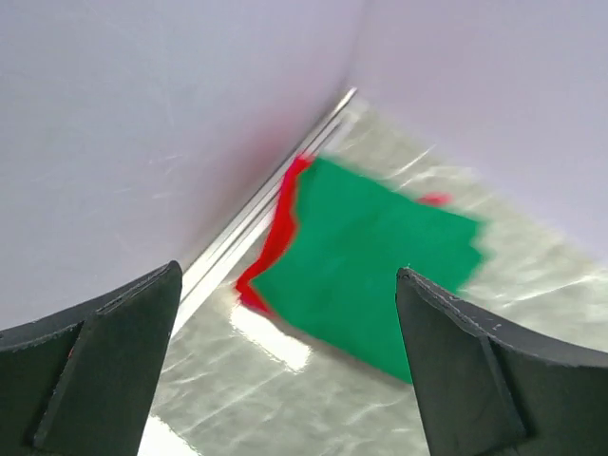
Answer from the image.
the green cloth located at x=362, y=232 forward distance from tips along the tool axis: 7.2 inches
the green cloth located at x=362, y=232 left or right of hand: right
